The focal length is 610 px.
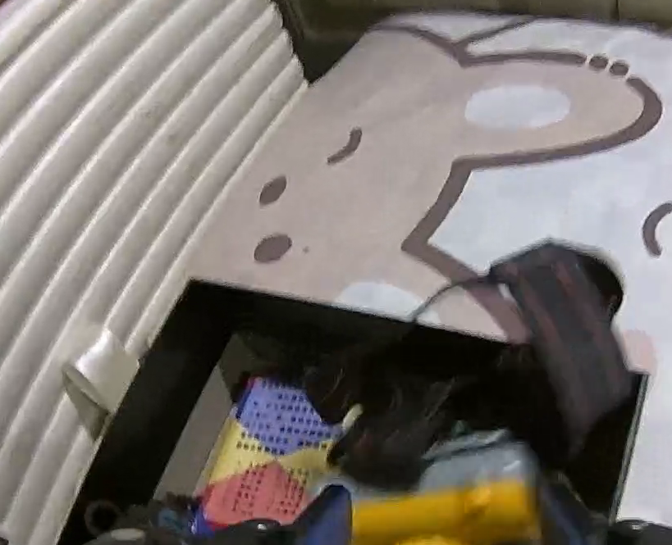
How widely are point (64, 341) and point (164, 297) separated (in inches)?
3.11

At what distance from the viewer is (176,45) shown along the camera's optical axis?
0.348 metres

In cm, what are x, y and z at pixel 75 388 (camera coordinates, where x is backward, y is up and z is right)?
(-32.7, -6.1, -15.2)

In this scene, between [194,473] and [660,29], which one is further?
[660,29]

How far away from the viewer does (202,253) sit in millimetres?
385

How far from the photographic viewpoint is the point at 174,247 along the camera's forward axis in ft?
1.253

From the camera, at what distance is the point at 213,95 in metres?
0.384

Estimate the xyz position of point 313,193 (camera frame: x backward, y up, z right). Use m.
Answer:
(-0.375, 0.048, -0.015)

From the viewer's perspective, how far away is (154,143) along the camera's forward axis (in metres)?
0.351

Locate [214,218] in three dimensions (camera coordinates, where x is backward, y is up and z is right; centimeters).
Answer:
(-40.1, 3.6, -8.1)

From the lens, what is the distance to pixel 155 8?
1.066ft

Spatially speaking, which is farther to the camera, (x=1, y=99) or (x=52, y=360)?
(x=52, y=360)

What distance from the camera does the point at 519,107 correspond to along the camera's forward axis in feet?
1.179

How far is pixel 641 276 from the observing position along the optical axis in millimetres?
264

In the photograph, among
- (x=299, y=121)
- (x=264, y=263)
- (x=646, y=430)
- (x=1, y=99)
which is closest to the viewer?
(x=646, y=430)

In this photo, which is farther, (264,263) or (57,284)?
(264,263)

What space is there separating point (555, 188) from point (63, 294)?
0.271m

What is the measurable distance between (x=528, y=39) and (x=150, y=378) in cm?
32.6

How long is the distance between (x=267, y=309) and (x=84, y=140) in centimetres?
14.6

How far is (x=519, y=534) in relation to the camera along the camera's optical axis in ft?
0.564

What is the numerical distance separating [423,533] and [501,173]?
0.219m

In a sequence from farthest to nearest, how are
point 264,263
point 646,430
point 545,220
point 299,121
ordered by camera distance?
point 299,121
point 264,263
point 545,220
point 646,430

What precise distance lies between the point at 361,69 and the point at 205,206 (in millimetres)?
153
